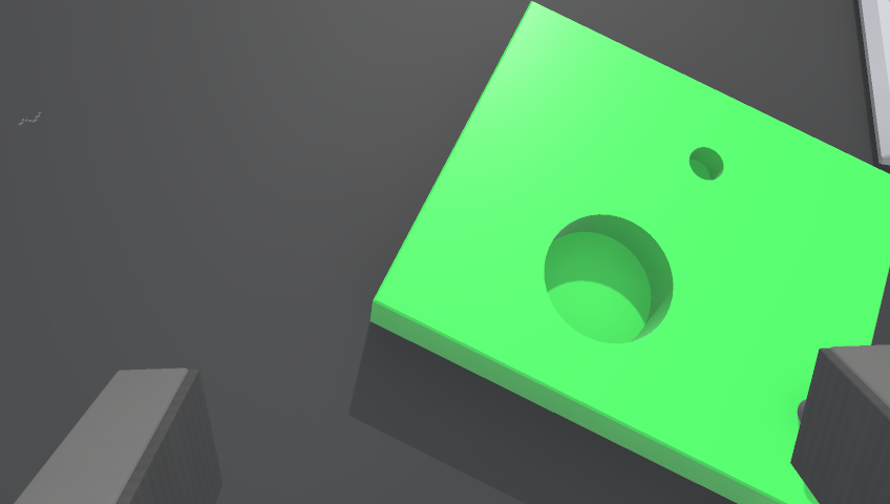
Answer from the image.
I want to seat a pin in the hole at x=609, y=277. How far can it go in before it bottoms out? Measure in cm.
1.2
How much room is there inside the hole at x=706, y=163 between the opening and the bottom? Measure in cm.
0.7
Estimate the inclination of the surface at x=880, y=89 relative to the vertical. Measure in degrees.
30
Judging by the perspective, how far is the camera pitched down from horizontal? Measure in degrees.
70
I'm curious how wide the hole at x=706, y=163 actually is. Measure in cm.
0.9
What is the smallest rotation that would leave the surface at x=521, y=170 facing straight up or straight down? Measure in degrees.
0
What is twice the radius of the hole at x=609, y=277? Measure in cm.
3.0
